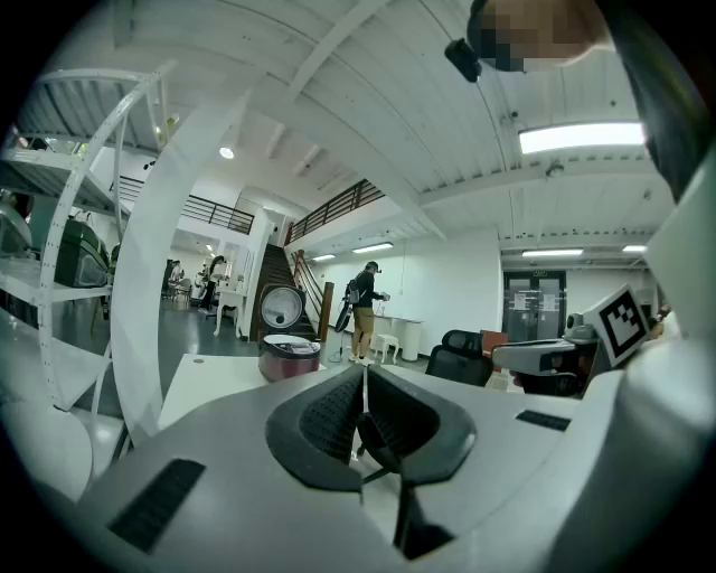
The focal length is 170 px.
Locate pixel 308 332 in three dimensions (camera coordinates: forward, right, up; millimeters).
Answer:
(3455, -1165, -1053)

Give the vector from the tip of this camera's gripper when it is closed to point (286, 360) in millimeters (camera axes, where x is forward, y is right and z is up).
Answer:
(480, -301, -246)

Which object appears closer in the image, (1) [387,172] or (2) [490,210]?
(1) [387,172]

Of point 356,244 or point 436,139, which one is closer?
point 436,139

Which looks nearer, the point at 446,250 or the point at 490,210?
the point at 490,210

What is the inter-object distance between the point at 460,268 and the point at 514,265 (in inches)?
97.30

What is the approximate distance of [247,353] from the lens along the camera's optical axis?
2.027 meters

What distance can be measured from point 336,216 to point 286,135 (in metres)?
3.225

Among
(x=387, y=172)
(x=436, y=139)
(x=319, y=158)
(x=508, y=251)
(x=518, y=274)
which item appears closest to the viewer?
(x=436, y=139)

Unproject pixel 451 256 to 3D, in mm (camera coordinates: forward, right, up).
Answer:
(3038, 1734, 533)

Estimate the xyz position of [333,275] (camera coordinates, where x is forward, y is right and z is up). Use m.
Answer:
(5.302, -0.904, 0.265)

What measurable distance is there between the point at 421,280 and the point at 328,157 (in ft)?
16.201

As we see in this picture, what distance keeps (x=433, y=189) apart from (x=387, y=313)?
267.1cm

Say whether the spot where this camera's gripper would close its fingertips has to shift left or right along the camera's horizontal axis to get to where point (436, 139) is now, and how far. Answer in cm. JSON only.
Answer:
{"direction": "right", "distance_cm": 74.7}

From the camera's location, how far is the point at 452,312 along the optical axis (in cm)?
282.6

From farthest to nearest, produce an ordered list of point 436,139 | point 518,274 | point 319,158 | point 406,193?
1. point 319,158
2. point 518,274
3. point 406,193
4. point 436,139

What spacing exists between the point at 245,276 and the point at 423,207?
3365 mm

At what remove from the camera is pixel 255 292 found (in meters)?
2.516

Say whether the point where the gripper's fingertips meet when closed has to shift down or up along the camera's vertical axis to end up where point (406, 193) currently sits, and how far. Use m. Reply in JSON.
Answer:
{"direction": "up", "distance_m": 1.268}

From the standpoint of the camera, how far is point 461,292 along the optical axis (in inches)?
109.90

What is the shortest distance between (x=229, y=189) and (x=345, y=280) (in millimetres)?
5223

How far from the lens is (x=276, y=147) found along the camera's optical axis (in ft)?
14.117

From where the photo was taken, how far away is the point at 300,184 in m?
5.900

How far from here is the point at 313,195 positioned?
20.620ft

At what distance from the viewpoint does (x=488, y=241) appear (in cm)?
259.3

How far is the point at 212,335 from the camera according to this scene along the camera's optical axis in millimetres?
2206

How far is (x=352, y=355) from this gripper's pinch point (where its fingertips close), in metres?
2.788
